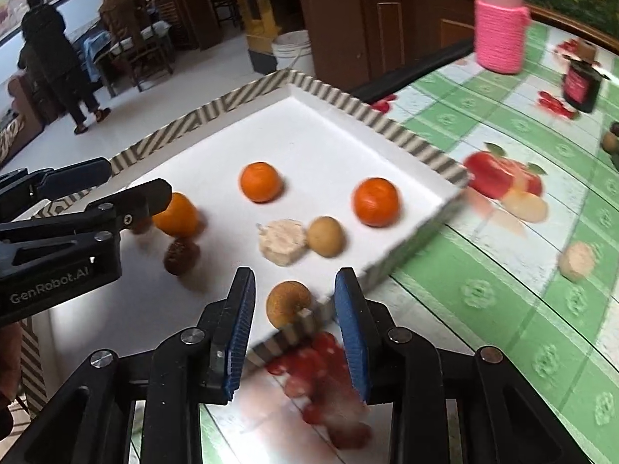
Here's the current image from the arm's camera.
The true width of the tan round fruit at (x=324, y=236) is 1.0 inches.
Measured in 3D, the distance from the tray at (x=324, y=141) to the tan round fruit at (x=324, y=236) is 4.5 inches.
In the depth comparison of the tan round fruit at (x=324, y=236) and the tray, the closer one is the tan round fruit.
